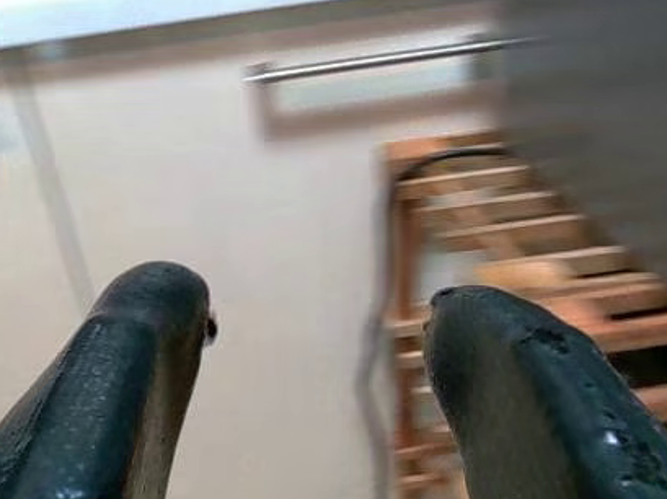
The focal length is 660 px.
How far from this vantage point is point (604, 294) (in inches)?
13.88

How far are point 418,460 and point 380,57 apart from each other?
42.9 cm

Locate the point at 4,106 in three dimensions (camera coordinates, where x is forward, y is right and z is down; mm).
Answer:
(508, -266, -116)

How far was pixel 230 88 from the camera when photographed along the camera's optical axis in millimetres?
526

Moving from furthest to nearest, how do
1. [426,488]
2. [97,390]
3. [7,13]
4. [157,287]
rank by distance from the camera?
[426,488] → [7,13] → [157,287] → [97,390]

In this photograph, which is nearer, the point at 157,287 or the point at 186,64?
the point at 157,287

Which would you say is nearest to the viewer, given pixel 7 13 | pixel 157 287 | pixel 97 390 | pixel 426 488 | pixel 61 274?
pixel 97 390

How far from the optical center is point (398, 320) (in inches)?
24.95

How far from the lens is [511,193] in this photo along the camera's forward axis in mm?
495

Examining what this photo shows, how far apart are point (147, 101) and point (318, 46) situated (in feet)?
0.474

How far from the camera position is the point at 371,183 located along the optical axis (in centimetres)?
58.4

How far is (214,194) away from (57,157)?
0.444 feet

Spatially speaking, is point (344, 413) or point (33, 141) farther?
point (344, 413)

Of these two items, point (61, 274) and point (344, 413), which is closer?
point (61, 274)

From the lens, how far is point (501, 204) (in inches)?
18.53

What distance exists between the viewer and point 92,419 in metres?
0.060

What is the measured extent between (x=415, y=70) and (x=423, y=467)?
0.420m

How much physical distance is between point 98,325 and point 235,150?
49.0cm

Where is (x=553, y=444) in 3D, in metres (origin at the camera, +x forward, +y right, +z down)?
(0.068, 0.021, 0.019)

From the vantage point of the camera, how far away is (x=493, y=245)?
0.420 meters

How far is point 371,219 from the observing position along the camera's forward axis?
0.601m

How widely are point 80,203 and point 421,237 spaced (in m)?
0.300

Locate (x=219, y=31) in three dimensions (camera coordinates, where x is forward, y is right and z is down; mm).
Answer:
(504, -89, -169)
